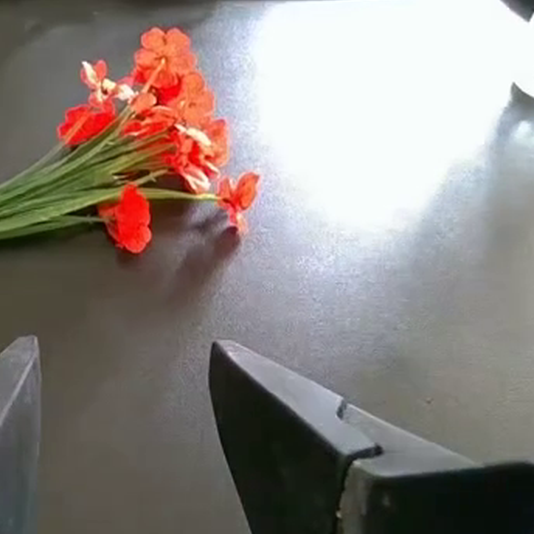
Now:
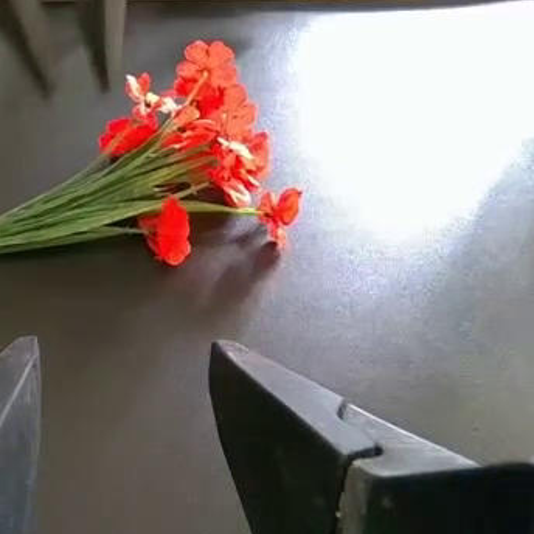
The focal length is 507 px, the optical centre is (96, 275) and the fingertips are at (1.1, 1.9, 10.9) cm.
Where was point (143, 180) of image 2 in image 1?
[103, 169]
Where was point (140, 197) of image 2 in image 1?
[100, 186]
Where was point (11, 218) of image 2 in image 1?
out of view
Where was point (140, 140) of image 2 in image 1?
[98, 128]
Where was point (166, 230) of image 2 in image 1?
[127, 218]
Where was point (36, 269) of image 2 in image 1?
out of view
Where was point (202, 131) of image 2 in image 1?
[160, 118]
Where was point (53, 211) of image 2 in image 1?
[12, 202]
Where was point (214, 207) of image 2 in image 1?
[174, 193]
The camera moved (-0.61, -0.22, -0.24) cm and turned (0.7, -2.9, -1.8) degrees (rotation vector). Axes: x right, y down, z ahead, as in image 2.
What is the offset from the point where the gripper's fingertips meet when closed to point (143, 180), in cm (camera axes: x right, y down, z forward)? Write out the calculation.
In image 1: (103, 169)
Lens distortion: small
With the camera's turn undone = (103, 169) rotated by (-0.7, 2.9, 1.8) degrees = (132, 176)
Shift in x = 132 - 143 = -11 px
Pixels from centre = 132 - 96 = 36 px
Depth = (focal length · move right - pixels from centre · move ahead) / shift = (507 · (-0.61) - 36 · (-0.24)) / (-11) = (-309.27 - (-8.64)) / (-11) = -300.63 / (-11) = 27.3 cm
Right of the camera = (x - centre x) · depth / focal length = (143 - 96) · 27.3 / 507 = 2.5 cm
Down from the camera = (y - centre y) · depth / focal length = (180 - 275) · 27.3 / 507 = -5.1 cm
Offset = (right, down, depth) - fingertips = (2.5, -5.1, 27.3) - (1.1, 1.9, 10.9) = (1.4, -7.0, 16.4) cm
Would the fingertips close on that exact spot? no
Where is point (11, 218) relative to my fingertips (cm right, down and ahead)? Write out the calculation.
In image 1: out of view, so can't triangulate
Estimated depth ≈ 27.4 cm
Right of the camera = (x - centre x) · depth / focal length = (11 - 96) · 27.4 / 507 = -4.6 cm
Down from the camera = (y - centre y) · depth / focal length = (218 - 275) · 27.4 / 507 = -3.1 cm
Offset = (right, down, depth) - fingertips = (-4.6, -3.1, 27.4) - (1.1, 1.9, 10.9) = (-5.7, -5.0, 16.5) cm
Would the fingertips close on that exact spot? no
